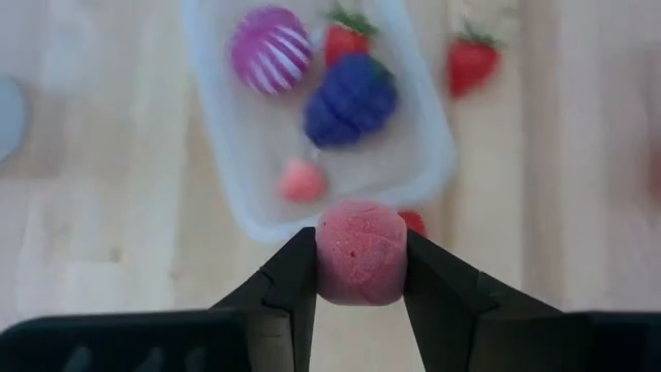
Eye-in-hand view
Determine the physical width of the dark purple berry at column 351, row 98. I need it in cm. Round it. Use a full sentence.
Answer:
From the image, the width of the dark purple berry at column 351, row 98 is estimated at 6 centimetres.
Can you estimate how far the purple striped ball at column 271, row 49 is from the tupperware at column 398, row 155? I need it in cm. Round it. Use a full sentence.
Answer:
A string stretched from the tupperware at column 398, row 155 to the purple striped ball at column 271, row 49 would measure 10 centimetres.
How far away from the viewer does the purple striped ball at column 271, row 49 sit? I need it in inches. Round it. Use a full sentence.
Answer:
Relative to the camera, the purple striped ball at column 271, row 49 sits at a depth of 8 inches.
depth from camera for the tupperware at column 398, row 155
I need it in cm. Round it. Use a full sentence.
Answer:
The tupperware at column 398, row 155 lies at roughly 22 centimetres from the camera.
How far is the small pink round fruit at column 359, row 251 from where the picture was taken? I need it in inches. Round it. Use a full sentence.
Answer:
The depth of the small pink round fruit at column 359, row 251 is 4 inches.
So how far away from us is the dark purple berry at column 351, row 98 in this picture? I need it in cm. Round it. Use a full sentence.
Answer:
The dark purple berry at column 351, row 98 lies at roughly 19 centimetres from the camera.
